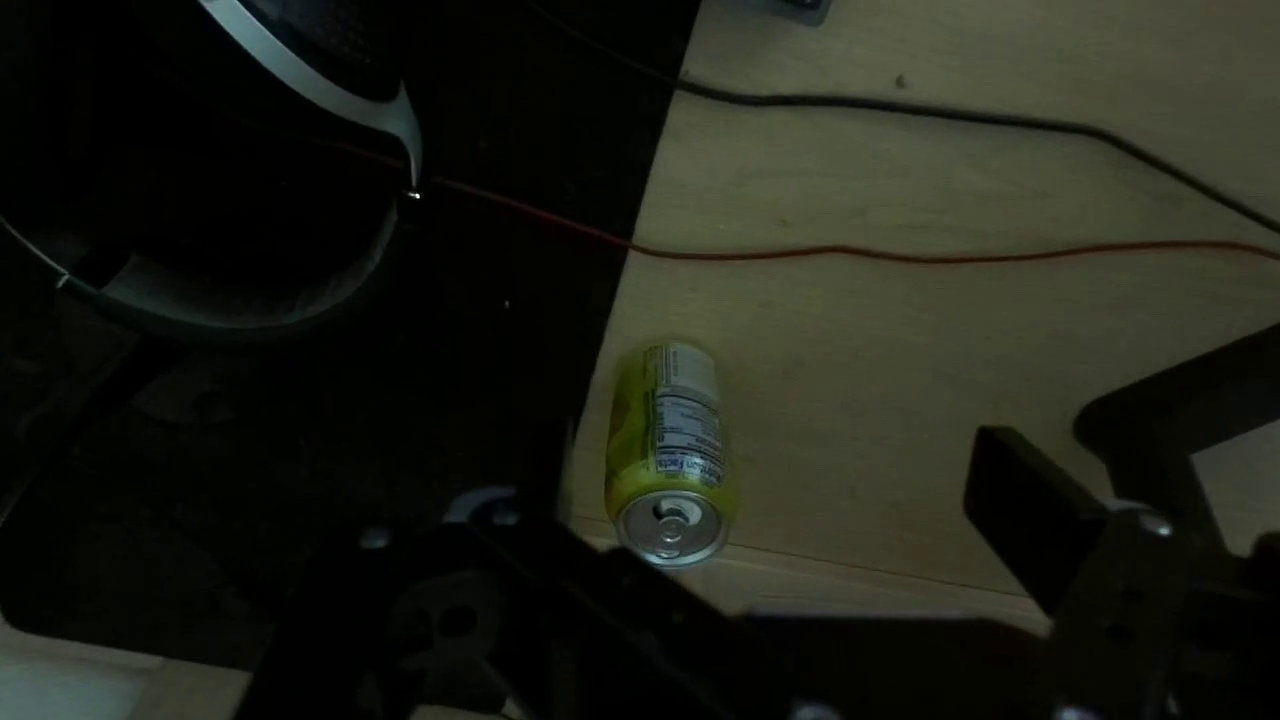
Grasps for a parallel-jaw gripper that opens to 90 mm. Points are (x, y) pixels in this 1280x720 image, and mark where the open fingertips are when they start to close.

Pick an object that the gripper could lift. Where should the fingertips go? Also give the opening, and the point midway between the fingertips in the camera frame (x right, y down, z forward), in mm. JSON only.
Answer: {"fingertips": [[587, 470], [757, 472]], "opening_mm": 87, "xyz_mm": [16, 55, 374]}

